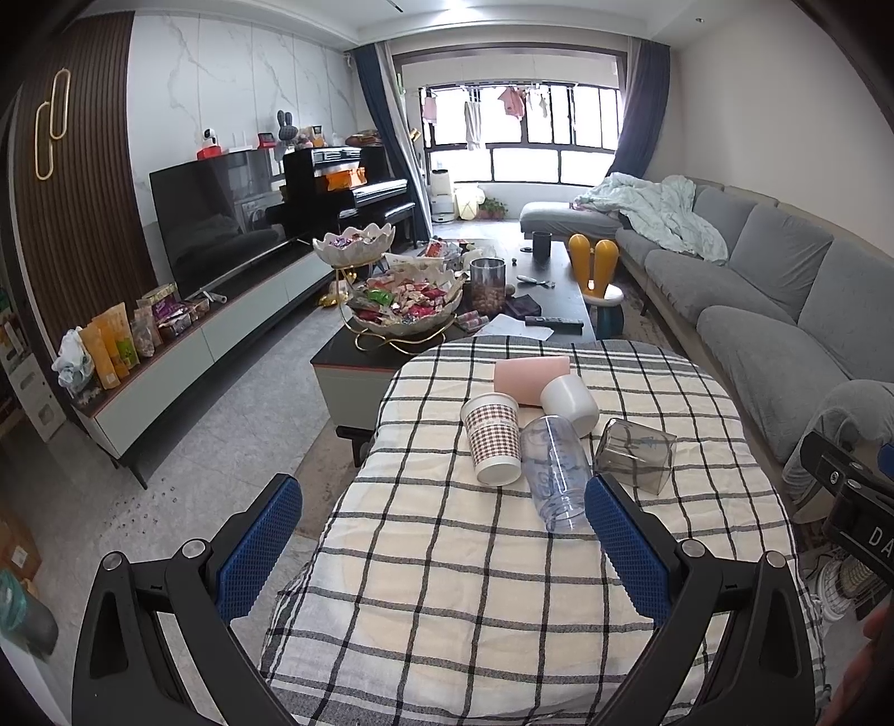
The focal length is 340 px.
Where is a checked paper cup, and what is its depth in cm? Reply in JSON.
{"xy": [493, 438], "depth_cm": 36.3}
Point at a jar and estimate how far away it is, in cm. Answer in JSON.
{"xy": [486, 285], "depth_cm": 88.1}
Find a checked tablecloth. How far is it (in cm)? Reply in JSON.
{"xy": [447, 558], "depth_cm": 30.5}
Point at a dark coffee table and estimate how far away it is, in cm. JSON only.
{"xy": [564, 278], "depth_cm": 114.6}
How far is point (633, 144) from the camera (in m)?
2.237
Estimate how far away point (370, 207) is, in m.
2.393
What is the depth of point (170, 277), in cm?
124.5
